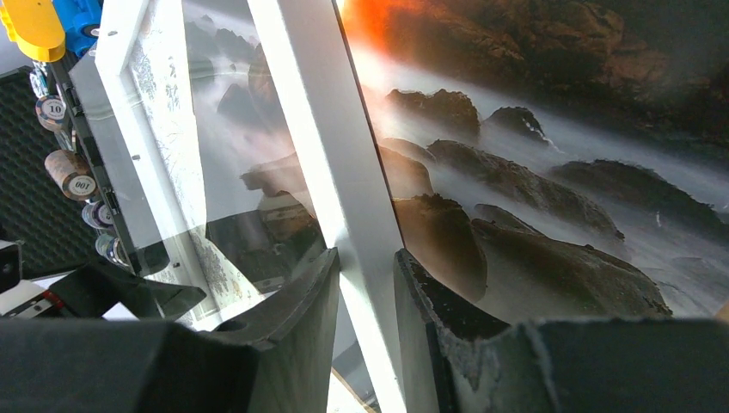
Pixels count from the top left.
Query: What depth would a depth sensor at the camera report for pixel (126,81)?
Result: Approximately 376mm.
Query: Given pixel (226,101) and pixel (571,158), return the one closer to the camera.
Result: Pixel (571,158).
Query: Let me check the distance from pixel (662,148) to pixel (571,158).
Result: Approximately 20mm.
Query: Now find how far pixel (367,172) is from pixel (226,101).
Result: Approximately 133mm.
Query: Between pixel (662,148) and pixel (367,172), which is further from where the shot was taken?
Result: Pixel (367,172).
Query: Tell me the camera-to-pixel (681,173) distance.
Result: Approximately 83mm.
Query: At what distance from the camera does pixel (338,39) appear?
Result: Approximately 147mm.
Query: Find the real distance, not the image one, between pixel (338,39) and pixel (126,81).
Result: Approximately 334mm.
